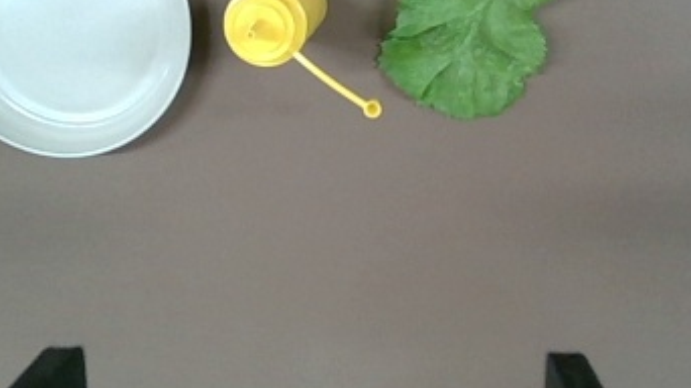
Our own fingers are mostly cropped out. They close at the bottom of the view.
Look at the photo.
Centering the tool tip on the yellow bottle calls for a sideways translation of 43 millimeters left.
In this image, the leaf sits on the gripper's right.
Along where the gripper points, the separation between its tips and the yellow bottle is 284 millimeters.
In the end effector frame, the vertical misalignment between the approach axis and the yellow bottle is 66 millimeters up.
